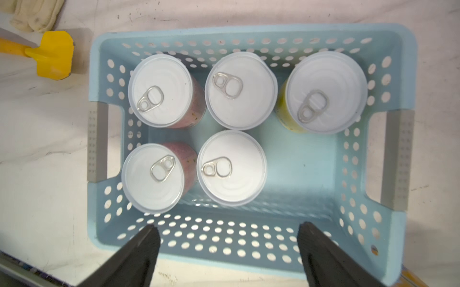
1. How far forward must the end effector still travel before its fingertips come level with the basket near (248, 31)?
Around 4.3 inches to go.
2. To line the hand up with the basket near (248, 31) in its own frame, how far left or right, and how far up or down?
The sideways and vertical offset from the gripper's axis to the basket near (248, 31) is 0.7 inches to the right and 4.1 inches up.
